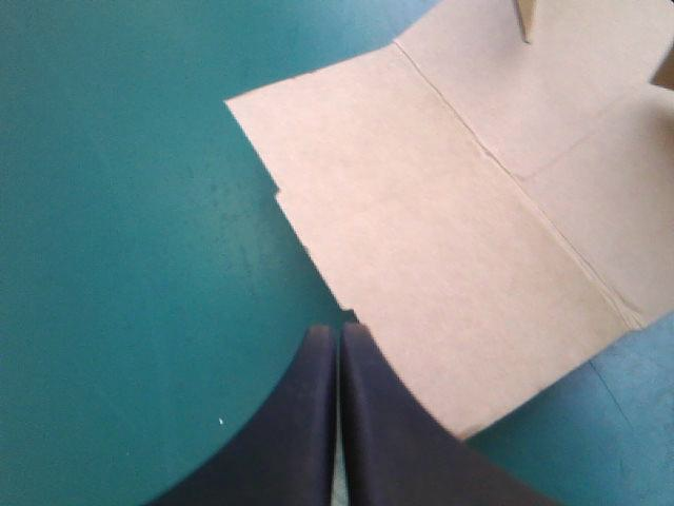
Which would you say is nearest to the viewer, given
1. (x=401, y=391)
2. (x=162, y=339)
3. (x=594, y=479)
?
(x=401, y=391)

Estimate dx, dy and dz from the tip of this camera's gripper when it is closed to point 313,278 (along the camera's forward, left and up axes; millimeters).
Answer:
(147, 11, 5)

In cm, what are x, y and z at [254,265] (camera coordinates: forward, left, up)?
(28.1, 4.2, -2.1)

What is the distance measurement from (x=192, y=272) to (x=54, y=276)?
0.100 metres

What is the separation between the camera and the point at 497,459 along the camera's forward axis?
0.219m

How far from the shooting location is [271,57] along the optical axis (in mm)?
309

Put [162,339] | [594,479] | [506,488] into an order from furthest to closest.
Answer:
[162,339], [594,479], [506,488]

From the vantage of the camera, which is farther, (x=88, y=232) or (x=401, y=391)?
(x=88, y=232)

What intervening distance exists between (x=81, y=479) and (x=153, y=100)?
0.734 feet

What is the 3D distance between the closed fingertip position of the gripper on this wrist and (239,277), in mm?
170

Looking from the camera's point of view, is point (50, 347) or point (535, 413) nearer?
point (535, 413)

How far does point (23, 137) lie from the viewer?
0.366m

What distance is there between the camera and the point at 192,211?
0.992 ft

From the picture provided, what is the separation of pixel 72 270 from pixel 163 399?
10.5 cm

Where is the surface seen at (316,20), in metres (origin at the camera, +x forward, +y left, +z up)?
(0.305, 0.009, 0.120)

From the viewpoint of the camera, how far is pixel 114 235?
31.8cm

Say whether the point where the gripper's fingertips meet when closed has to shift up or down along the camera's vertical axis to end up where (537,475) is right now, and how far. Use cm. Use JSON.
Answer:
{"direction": "down", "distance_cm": 6.9}

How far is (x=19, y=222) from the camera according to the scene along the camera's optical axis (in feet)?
1.142

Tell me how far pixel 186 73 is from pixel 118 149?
0.065m

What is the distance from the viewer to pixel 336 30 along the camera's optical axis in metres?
0.298

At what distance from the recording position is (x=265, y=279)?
0.276m

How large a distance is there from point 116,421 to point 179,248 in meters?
0.099

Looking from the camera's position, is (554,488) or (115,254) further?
(115,254)

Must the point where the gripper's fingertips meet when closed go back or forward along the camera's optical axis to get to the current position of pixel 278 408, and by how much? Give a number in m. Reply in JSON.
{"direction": "back", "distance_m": 0.038}

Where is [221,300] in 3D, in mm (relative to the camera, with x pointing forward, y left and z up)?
(282, 60, -40)

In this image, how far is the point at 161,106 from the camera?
1.082ft

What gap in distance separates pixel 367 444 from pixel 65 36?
39.8cm
